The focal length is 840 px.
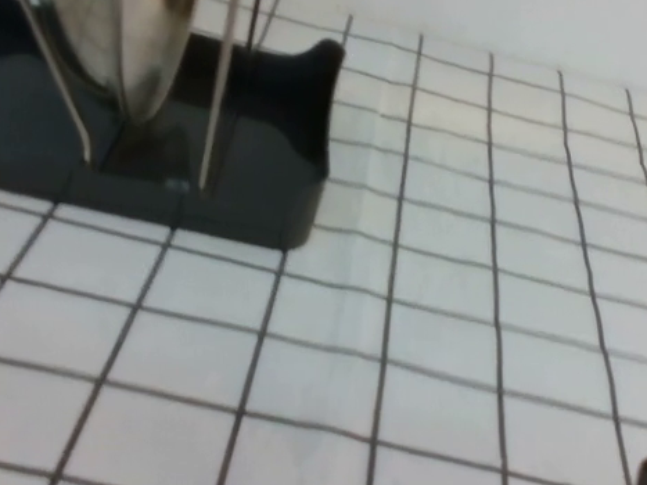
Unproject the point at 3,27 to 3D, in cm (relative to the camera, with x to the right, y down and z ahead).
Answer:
(-16.1, -10.8, 44.4)

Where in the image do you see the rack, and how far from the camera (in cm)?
(269, 179), 40.8 cm

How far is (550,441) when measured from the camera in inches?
12.45

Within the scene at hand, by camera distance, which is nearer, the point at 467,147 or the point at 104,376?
the point at 104,376

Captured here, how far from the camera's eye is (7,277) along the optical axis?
323 mm

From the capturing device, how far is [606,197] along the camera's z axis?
1.524 ft

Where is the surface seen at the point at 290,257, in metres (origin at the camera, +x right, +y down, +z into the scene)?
(-0.015, 0.006, 0.367)

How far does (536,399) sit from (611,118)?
10.60 inches

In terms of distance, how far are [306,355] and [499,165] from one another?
0.196m

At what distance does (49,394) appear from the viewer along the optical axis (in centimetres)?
28.6

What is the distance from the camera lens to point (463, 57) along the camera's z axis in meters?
0.557

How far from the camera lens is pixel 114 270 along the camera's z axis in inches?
13.28

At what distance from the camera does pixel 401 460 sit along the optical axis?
11.59 inches

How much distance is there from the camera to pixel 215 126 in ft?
1.412

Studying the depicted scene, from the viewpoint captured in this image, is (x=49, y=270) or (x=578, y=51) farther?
(x=578, y=51)

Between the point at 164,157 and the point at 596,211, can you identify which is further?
the point at 596,211

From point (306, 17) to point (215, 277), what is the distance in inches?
10.27

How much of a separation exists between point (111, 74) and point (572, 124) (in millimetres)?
307
